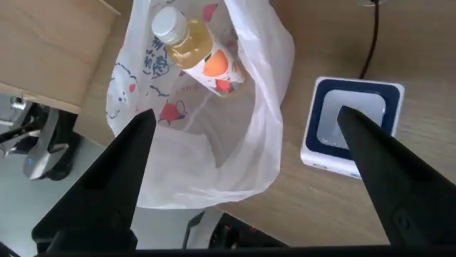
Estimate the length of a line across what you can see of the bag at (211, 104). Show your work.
Real size ≈ 23.1 cm
Endpoints: (107, 104), (279, 104)
Apparent size = 279 − 107 = 172 px
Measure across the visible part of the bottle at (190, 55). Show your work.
Real size ≈ 6.1 cm
Endpoints: (178, 66), (214, 37)
Apparent size = √((214 − 178)² + (66 − 37)²) = 46 px
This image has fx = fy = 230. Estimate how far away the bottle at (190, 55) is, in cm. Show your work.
Distance = focal length × real size ÷ apparent size = 230 × 6.1 ÷ 46 = 30.5 cm
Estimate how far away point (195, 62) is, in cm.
30.4
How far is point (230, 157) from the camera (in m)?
0.387
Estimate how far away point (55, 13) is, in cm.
52.2
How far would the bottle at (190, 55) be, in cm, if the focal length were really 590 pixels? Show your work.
Distance = focal length × real size ÷ apparent size = 590 × 6.1 ÷ 46 = 78.2 cm
